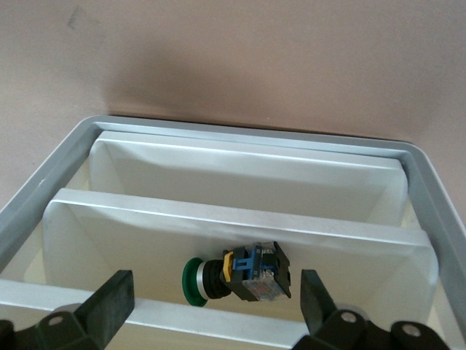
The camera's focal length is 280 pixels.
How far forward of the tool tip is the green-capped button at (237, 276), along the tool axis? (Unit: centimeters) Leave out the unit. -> 3.3
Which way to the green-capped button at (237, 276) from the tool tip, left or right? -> right
